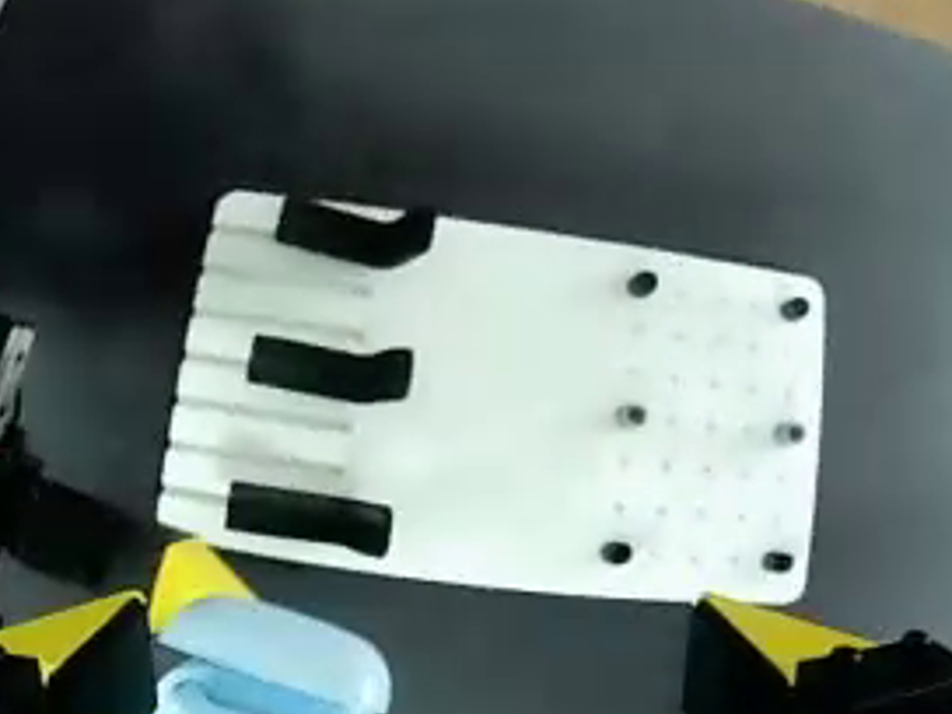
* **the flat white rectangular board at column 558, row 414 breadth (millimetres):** 161
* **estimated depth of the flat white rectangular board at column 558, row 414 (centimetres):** 32
